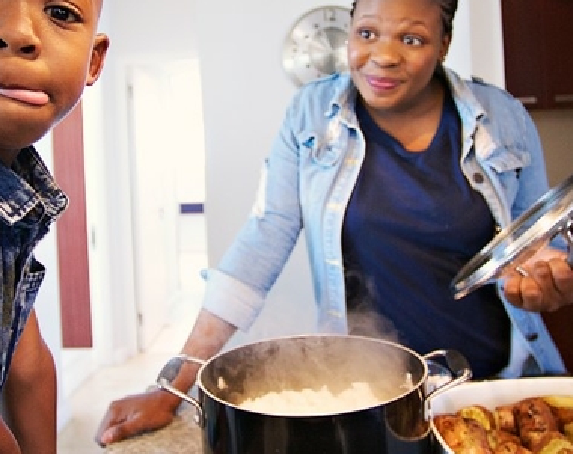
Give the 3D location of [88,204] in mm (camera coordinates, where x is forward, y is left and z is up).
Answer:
(4185, 1452, 173)

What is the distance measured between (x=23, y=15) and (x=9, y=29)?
19 mm

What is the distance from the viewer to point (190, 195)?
30.9ft

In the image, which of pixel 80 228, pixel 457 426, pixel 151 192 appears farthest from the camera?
pixel 151 192

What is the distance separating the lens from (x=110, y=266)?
4343 millimetres

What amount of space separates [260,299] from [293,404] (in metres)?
0.37

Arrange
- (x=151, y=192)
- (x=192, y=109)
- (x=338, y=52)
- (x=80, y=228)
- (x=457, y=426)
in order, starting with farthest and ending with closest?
(x=192, y=109)
(x=151, y=192)
(x=80, y=228)
(x=338, y=52)
(x=457, y=426)

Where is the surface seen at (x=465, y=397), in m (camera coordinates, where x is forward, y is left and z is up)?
(0.73, -0.21, -0.20)

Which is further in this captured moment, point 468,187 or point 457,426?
point 468,187

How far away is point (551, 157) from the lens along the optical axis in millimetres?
3652

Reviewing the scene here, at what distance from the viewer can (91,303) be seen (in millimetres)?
4344

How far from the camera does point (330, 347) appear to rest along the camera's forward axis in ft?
2.47

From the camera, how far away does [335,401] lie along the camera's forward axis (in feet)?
2.43

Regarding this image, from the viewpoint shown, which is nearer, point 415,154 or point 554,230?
point 554,230

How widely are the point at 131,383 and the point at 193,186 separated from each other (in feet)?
18.5

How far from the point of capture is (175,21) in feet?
14.0

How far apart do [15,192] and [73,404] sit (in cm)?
361

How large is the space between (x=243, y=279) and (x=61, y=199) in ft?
1.84

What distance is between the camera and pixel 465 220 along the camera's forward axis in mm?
1173

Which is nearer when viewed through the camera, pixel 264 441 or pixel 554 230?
pixel 264 441

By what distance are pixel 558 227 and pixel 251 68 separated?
1.49 m

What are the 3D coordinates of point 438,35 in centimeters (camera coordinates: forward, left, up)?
(112, -29, 37)

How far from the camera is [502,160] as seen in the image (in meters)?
1.17
